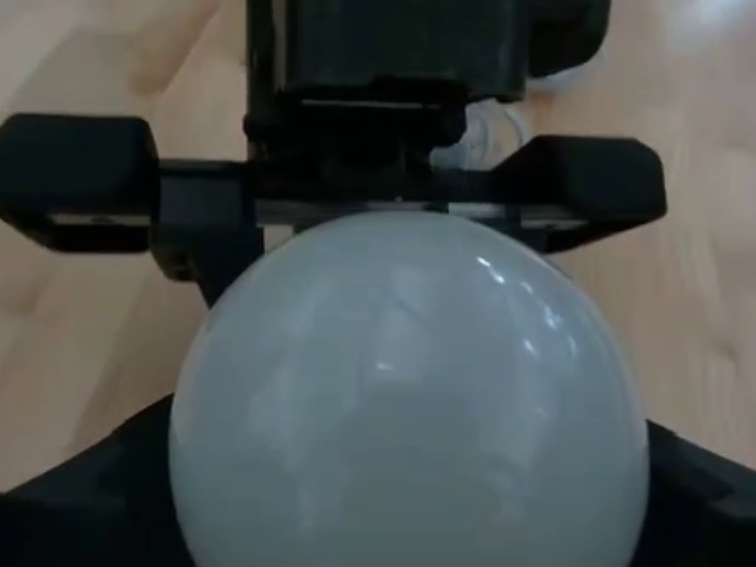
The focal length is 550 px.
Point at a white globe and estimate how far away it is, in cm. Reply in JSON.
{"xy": [409, 434], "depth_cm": 6.0}
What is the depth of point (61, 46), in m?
0.349
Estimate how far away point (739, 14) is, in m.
0.381
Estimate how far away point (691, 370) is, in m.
0.227
